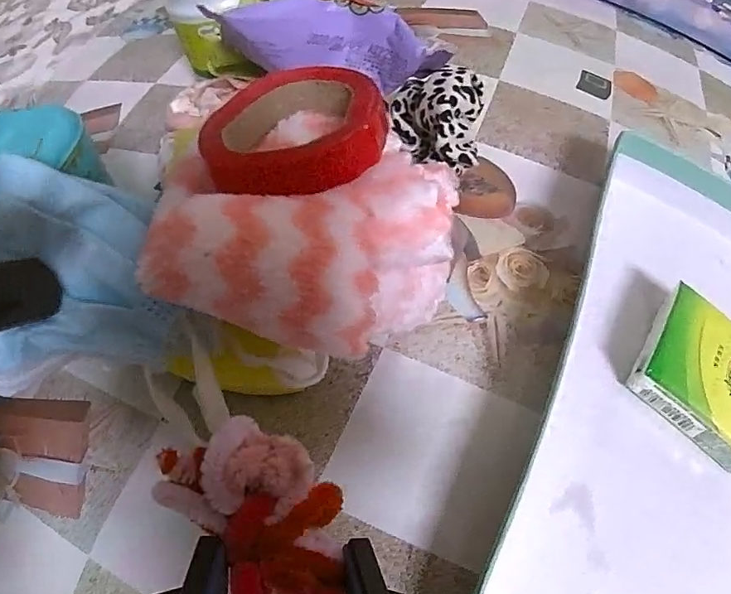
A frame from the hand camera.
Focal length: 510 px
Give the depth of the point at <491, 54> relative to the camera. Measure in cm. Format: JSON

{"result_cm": 28.5}

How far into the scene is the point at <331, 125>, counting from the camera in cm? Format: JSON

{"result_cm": 15.6}

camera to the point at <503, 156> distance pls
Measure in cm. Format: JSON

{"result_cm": 23.9}

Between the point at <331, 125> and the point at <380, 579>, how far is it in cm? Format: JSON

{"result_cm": 13.0}

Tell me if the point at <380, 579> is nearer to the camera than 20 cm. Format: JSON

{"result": true}

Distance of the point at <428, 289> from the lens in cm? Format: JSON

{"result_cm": 16.2}

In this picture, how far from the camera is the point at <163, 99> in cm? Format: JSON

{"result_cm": 28.1}

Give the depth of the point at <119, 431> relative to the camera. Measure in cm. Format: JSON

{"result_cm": 17.8}

